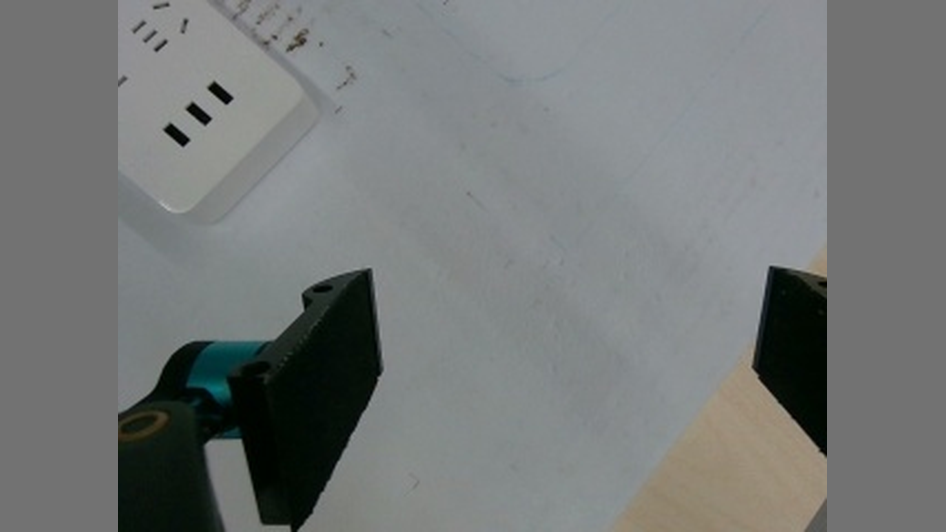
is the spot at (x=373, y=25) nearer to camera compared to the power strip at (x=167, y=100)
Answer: no
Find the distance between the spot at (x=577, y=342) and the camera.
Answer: About 27.1 centimeters.
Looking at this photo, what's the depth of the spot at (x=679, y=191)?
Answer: Its depth is about 27.9 centimeters.
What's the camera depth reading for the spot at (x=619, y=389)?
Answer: Around 27.0 centimeters.
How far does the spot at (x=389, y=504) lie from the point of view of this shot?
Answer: About 26.0 centimeters.
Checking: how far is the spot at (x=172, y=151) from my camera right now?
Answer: Depth: 23.7 centimeters.
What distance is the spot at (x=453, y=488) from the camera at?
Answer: 26.2 centimeters or so.
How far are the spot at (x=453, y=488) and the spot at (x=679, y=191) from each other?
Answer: I'd say 21.4 centimeters.
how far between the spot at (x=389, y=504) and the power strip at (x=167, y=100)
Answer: 22.8 centimeters or so.
